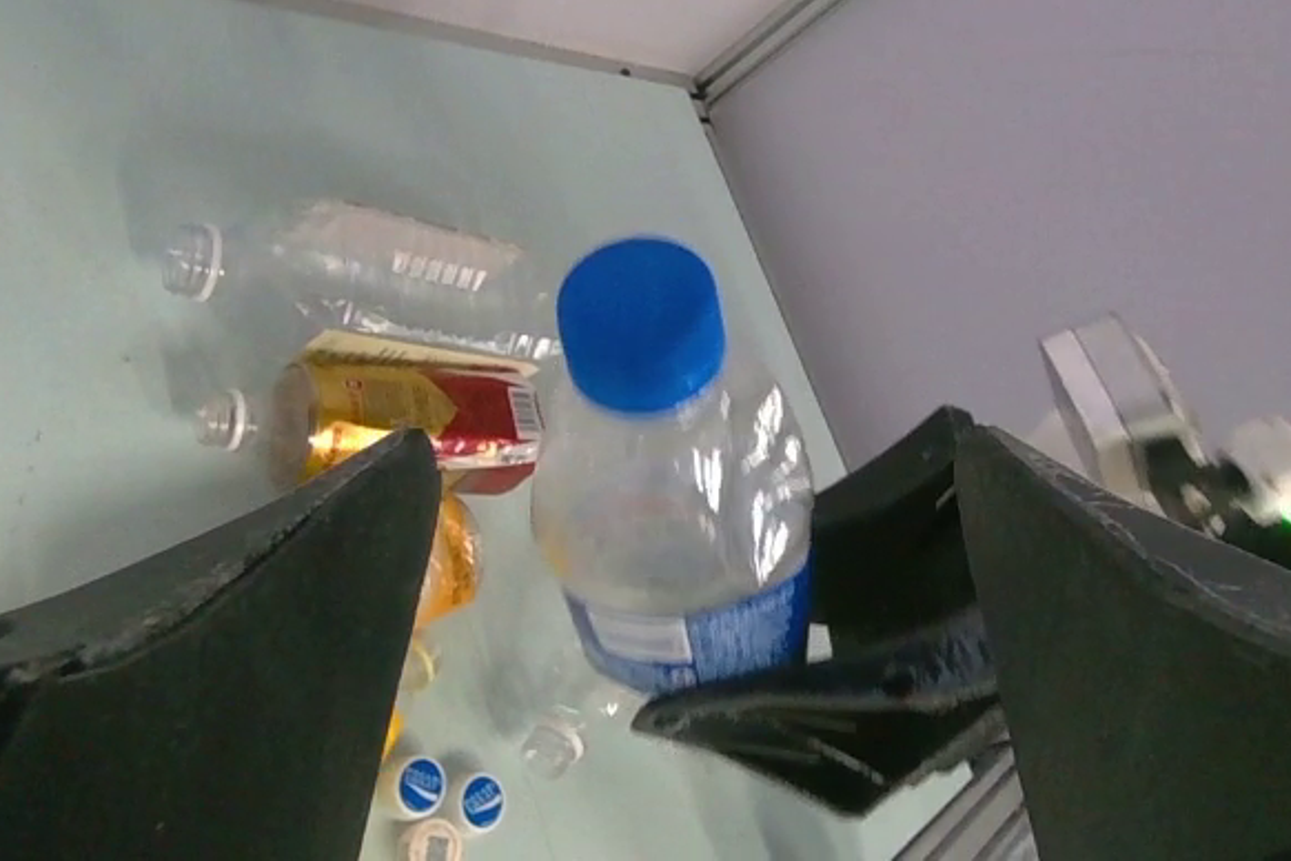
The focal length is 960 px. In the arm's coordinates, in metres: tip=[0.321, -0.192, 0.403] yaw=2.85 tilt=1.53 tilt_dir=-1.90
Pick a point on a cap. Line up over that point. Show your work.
Cap: pixel (639, 316)
Going straight down, the gripper lands at: (38, 799)
Offset right in the image ≈ -0.003 m
Offset up in the image ≈ 0.028 m
Image right, in the arm's axes = (cos(yaw), sin(yaw)) = (cos(2.85), sin(2.85)) = (-0.958, 0.287)
Image up, in the arm's axes = (-sin(yaw), cos(yaw)) = (-0.287, -0.958)
Move = offset right · image right + offset up · image up = -0.003 · (-0.958, 0.287) + 0.028 · (-0.287, -0.958) = (-0.005, -0.028) m
New position = tip + move = (0.321, -0.192) + (-0.005, -0.028) = (0.316, -0.220) m
Distance to move = √((-0.005)² + (-0.028)²) = 0.028 m
Already lined up (within 0.02 m)? 0.028 ≥ 0.02, so no
